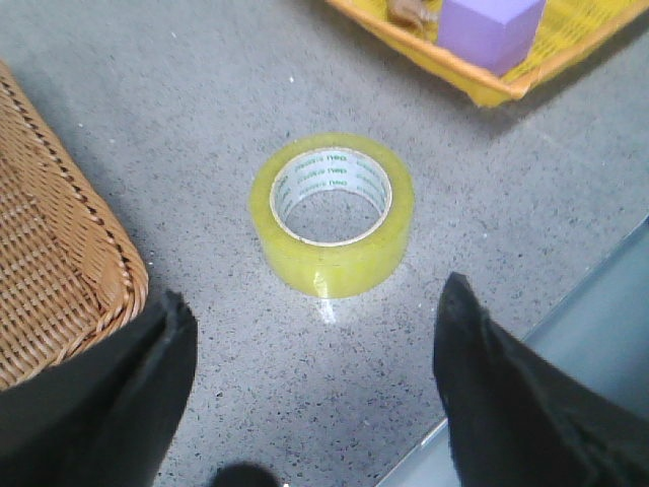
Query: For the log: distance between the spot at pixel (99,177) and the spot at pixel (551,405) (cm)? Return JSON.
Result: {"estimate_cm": 41.0}
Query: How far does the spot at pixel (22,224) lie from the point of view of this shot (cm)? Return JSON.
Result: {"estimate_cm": 37.3}
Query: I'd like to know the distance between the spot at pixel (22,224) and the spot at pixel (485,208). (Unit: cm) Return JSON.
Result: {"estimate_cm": 34.5}
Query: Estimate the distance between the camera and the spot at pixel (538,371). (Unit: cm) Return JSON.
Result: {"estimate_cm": 8.2}
